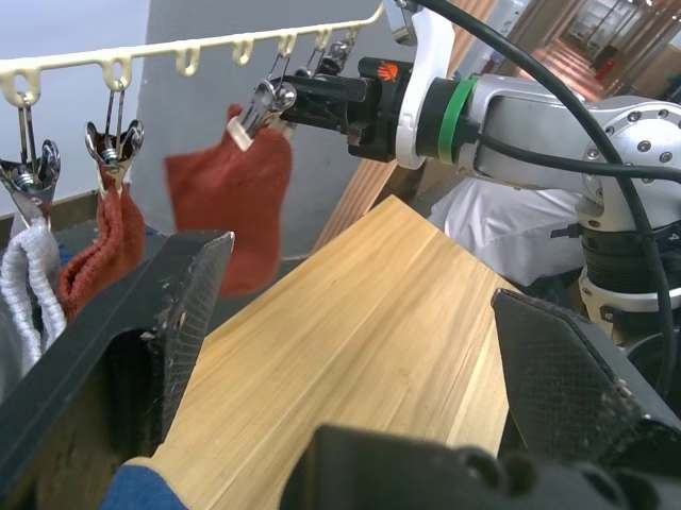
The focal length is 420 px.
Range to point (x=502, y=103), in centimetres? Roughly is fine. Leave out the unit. 22
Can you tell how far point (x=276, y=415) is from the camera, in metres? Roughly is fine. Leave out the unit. 0.38
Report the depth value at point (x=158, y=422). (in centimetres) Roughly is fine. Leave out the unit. 7
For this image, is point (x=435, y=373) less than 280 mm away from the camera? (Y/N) N
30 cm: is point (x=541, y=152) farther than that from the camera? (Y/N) N
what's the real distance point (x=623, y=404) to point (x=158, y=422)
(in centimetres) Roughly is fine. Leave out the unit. 7
